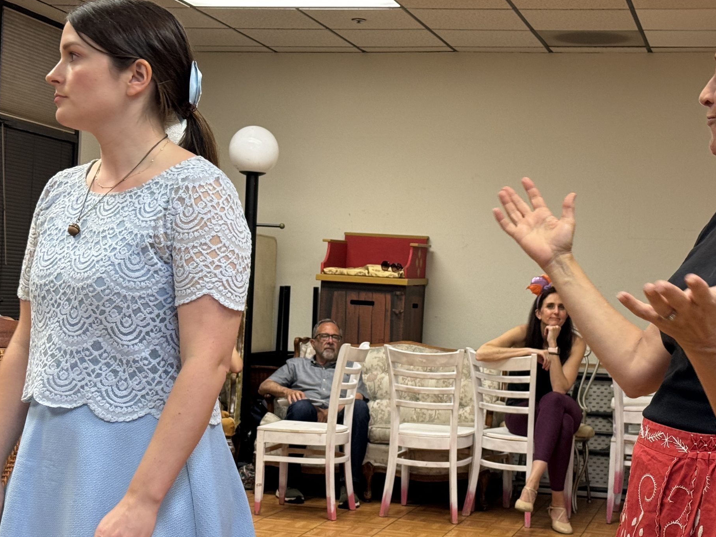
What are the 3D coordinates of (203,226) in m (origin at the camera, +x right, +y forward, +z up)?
(-0.21, 1.43, 0.06)

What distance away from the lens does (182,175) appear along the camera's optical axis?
146cm

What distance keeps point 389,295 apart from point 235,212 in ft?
20.3

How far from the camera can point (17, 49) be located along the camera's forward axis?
24.0 ft

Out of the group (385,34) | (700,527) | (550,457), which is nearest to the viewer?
(700,527)

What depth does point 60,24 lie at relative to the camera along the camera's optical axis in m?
7.86

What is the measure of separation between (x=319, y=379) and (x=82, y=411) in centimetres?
514

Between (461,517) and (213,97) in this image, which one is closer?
(461,517)

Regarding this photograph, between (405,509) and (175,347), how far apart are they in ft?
15.8

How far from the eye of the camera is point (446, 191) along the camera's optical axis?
8.24 metres

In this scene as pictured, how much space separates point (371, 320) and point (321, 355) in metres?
1.11

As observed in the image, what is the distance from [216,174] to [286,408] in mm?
5017

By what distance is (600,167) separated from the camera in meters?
7.89

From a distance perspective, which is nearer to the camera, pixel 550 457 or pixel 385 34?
pixel 550 457

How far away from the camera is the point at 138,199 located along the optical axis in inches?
57.7

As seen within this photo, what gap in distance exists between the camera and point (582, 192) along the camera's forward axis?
794 cm

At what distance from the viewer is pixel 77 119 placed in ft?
4.91

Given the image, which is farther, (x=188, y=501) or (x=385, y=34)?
(x=385, y=34)

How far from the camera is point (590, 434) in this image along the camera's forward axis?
6.16 metres

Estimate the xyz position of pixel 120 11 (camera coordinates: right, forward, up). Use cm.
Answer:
(-34, 150, 36)

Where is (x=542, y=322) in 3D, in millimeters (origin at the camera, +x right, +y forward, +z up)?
(1085, 6017, -316)

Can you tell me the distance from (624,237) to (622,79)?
4.00ft

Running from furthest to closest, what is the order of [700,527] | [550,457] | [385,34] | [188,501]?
1. [385,34]
2. [550,457]
3. [188,501]
4. [700,527]
